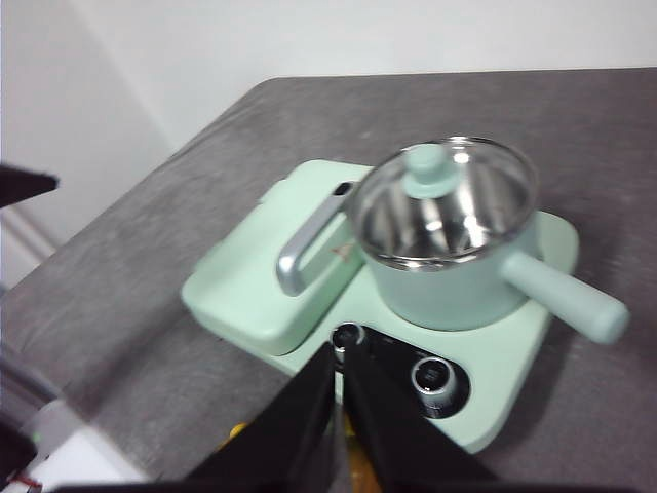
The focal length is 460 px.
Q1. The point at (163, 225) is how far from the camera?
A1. 79.8 centimetres

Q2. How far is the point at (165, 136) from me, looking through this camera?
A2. 164.0 centimetres

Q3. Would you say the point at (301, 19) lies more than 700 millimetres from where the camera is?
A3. yep

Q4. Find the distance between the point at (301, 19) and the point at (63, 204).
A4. 96.4 centimetres

